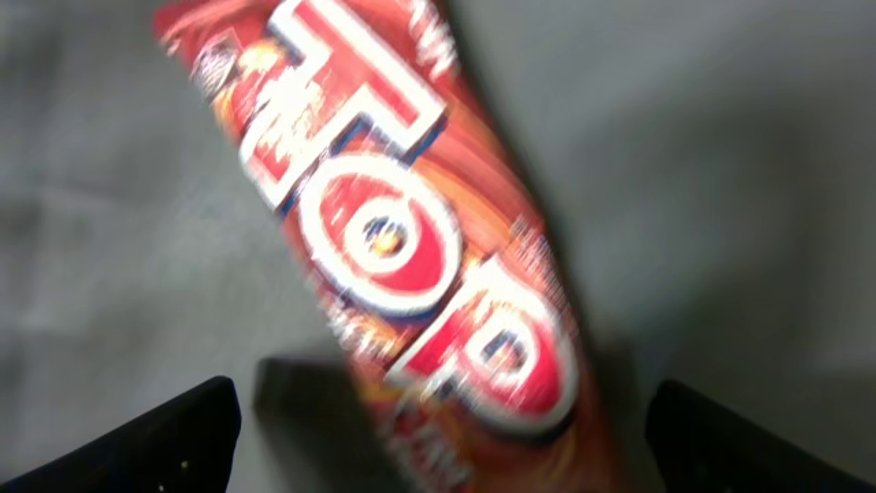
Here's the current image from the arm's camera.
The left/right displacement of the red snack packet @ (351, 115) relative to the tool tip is 0.6 inches left.
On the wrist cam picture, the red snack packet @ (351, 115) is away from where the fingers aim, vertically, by 2.3 inches up.
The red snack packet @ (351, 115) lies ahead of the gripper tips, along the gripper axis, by 0.5 inches.
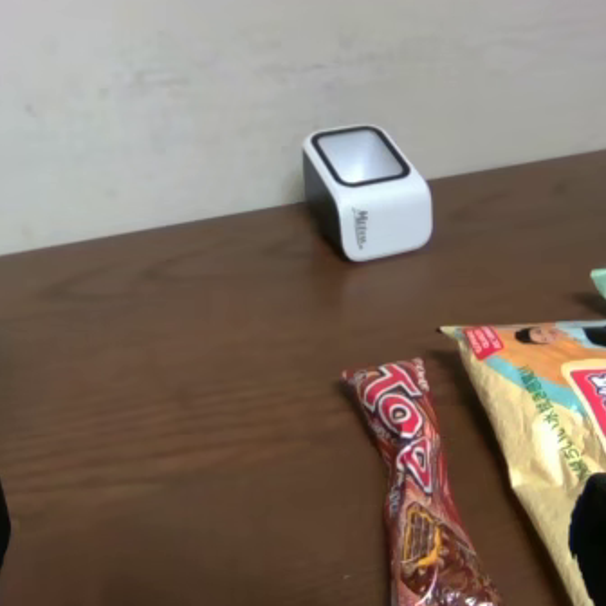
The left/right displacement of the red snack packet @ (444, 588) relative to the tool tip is 2.5 inches right.
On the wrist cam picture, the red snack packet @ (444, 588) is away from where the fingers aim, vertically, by 5.3 inches down.
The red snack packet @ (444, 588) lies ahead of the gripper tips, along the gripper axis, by 3.5 inches.
